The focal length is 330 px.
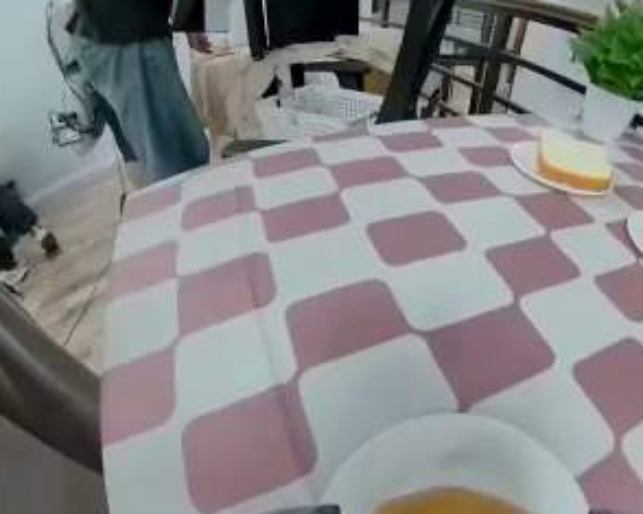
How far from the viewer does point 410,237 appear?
0.315m

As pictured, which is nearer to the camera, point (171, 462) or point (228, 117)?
point (171, 462)

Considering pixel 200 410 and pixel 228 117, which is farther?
pixel 228 117

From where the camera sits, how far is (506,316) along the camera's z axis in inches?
8.90

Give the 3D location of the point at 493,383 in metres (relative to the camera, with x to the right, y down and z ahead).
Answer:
(0.110, 0.082, 0.185)

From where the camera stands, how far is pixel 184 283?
32.0 centimetres

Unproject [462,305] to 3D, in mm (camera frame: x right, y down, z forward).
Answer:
(109, 35, 242)

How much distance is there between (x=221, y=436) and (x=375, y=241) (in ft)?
0.679

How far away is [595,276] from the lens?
0.241m

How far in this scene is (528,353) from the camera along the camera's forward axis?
0.197 metres

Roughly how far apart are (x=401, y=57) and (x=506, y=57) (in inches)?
34.12

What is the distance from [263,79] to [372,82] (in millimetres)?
413

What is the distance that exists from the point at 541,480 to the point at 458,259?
0.658 feet

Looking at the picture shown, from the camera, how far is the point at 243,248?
34.1 centimetres

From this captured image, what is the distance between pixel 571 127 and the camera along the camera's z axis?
21.06 inches

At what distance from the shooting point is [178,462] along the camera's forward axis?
0.193 m

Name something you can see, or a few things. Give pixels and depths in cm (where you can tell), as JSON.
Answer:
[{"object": "potted plant", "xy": [633, 49]}, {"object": "small white plate", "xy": [447, 453], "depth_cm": 15.4}]

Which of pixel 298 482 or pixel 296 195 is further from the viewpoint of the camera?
pixel 296 195
